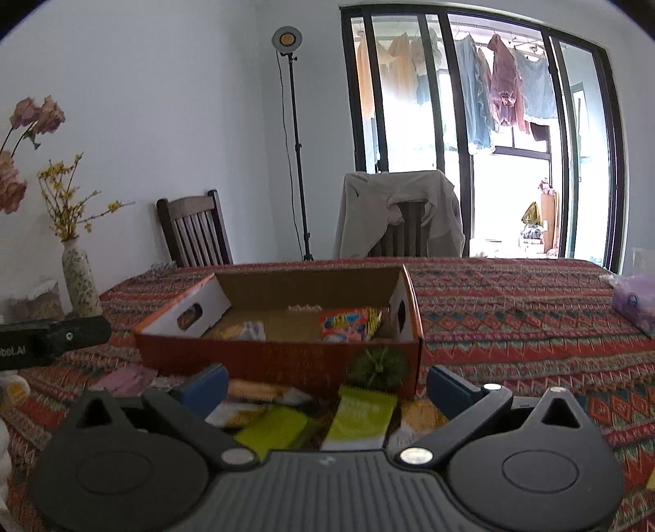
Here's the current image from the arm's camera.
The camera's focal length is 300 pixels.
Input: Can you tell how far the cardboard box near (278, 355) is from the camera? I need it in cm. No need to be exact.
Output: 28 cm
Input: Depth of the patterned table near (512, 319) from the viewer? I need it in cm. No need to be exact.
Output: 41 cm
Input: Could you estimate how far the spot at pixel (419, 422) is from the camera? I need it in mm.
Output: 237 mm
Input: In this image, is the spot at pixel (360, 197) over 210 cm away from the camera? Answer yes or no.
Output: No
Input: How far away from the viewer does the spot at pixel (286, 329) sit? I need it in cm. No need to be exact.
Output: 46 cm
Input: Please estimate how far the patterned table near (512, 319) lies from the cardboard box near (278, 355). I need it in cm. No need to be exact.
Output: 35 cm
